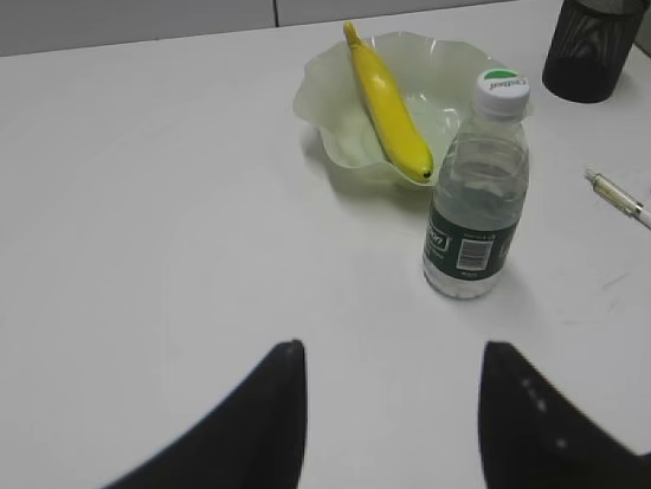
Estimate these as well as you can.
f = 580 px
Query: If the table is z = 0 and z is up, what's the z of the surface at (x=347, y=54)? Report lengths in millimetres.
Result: Its height is 51 mm.
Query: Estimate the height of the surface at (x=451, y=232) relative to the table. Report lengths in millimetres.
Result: Its height is 69 mm.
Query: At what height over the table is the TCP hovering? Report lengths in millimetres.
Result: I'd estimate 237 mm.
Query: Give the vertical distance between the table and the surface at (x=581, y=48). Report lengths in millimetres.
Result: It's 56 mm up.
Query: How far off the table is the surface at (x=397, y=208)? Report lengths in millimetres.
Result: It's 0 mm up.
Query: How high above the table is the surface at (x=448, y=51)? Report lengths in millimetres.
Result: It's 46 mm up.
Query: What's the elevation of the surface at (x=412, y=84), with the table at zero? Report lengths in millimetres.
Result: It's 16 mm up.
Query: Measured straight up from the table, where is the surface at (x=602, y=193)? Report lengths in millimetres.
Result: It's 0 mm up.
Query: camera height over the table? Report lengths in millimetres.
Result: It's 348 mm up.
